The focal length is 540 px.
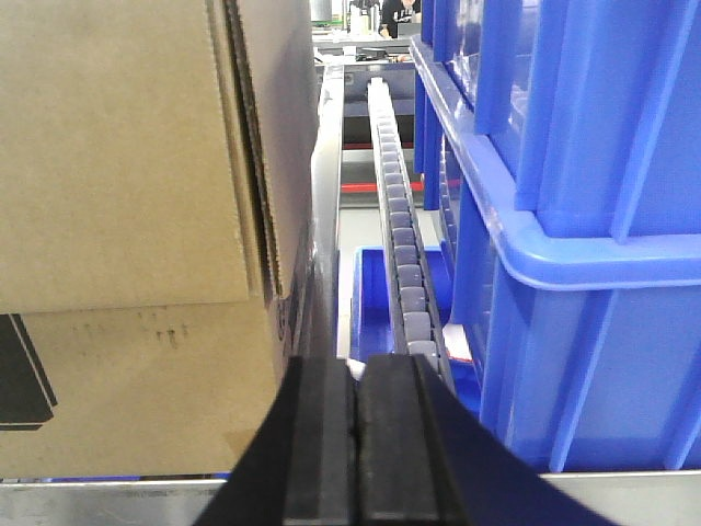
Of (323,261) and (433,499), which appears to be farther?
(323,261)

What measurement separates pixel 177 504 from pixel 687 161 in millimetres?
313

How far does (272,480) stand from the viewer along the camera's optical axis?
2.94 inches

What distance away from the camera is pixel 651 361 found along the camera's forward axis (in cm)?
27.3

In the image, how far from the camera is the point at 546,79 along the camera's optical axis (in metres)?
0.232

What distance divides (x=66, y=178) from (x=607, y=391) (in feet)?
0.888

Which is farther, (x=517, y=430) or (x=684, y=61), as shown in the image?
(x=517, y=430)

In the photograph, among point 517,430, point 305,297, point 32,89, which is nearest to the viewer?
point 32,89

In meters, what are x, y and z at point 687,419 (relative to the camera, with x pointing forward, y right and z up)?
(0.293, 0.181, -0.093)

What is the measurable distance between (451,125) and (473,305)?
14.0cm

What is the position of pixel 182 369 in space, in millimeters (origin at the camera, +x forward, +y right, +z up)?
(265, -81, -61)

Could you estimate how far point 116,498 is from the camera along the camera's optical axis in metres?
0.319

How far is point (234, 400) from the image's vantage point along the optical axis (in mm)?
276

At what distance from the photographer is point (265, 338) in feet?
0.844

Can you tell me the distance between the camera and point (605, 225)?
9.48 inches

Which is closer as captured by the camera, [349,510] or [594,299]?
[349,510]

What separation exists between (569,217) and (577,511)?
0.193m

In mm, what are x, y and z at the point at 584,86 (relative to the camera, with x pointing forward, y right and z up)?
(211, 91, 61)

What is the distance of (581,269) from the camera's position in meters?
0.230

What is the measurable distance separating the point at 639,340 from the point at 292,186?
19.7 cm

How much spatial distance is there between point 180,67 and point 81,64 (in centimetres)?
3.1

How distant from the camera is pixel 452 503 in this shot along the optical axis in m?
0.067

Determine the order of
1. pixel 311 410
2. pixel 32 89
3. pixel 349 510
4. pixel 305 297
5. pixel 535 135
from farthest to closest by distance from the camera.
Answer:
pixel 305 297
pixel 535 135
pixel 32 89
pixel 311 410
pixel 349 510
